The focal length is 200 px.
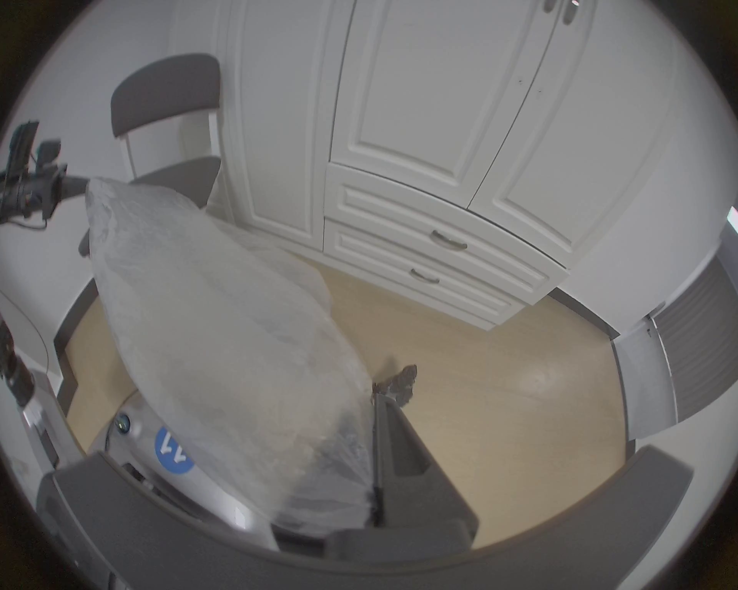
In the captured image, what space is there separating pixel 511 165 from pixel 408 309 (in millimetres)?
604

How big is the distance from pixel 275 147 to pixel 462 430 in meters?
1.09

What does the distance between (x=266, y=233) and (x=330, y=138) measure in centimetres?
52.6

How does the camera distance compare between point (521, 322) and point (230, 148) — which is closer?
point (230, 148)

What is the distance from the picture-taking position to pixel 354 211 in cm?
58.2

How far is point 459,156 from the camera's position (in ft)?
1.25

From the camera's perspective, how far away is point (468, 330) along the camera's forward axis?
2.636 feet

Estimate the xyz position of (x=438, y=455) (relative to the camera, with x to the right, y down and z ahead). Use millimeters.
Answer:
(220, 500, 502)

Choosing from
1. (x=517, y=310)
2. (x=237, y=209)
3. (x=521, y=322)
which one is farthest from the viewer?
(x=521, y=322)

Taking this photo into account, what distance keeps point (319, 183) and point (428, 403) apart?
2.567 ft

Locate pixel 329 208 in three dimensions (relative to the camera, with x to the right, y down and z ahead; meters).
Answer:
(-0.124, -0.278, 0.600)

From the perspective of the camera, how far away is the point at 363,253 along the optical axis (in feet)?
2.36

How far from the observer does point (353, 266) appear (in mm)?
803

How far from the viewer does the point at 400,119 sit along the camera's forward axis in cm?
35.9

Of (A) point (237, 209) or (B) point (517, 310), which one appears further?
(A) point (237, 209)

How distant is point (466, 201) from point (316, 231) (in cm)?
51.2

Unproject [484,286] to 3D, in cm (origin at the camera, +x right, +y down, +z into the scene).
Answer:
(40.0, -3.3, 62.9)

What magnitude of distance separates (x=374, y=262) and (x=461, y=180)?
40.3cm

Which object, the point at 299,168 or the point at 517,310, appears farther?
the point at 517,310

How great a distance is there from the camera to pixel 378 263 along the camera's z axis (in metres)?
0.73

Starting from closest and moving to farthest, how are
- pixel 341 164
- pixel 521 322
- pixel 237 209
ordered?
pixel 341 164 < pixel 237 209 < pixel 521 322

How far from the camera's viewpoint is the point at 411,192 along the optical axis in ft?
1.57

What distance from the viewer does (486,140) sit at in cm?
32.9
